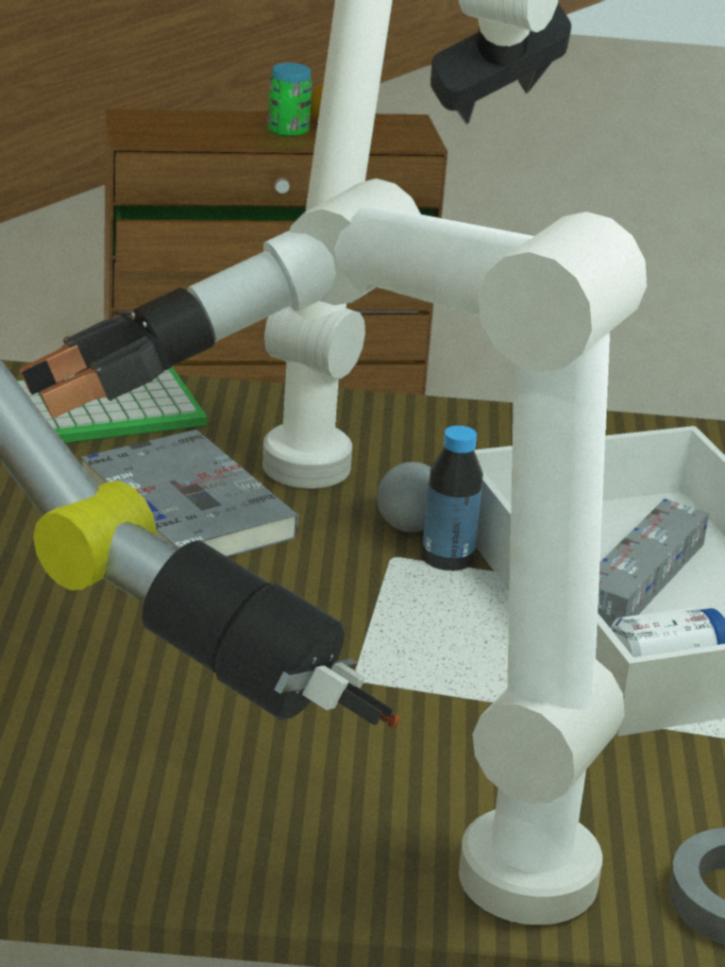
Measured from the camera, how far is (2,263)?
4399 millimetres

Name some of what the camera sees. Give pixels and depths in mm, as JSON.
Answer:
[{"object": "box", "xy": [649, 559], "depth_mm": 1947}, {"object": "book", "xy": [197, 493], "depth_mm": 2026}]

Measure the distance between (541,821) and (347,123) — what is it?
748 millimetres

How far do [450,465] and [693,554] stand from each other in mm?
275

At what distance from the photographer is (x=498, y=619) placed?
6.275 feet

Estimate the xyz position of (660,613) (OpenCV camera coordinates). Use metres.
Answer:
(0.262, 0.114, 1.820)

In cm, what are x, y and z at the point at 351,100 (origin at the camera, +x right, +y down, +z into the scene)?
(-1.0, -36.1, 195.0)

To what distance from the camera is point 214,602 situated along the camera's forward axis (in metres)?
1.433

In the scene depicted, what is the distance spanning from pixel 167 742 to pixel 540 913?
358mm

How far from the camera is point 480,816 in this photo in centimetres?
160.3

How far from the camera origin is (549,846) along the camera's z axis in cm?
153.4

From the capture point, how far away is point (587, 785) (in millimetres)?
1701

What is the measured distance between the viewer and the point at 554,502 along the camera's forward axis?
1.402m

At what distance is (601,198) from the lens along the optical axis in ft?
16.353

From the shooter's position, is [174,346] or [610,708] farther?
[174,346]

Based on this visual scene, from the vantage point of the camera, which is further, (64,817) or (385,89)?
(385,89)

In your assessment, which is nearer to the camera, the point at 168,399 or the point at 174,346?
the point at 174,346

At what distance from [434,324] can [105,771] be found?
2.694 metres
